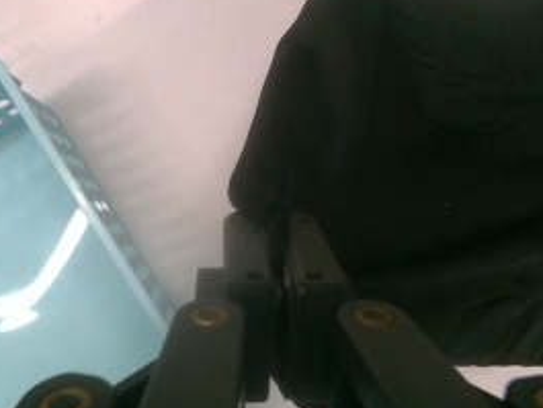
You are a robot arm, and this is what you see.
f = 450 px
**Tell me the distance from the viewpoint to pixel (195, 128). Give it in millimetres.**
around 286 millimetres

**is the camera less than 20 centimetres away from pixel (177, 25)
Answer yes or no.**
no

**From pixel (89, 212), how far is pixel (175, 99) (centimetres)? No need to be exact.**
around 11 centimetres

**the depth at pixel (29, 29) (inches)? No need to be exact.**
around 11 inches

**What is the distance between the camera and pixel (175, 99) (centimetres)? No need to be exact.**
around 28 centimetres

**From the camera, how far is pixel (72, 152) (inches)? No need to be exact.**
around 10 inches

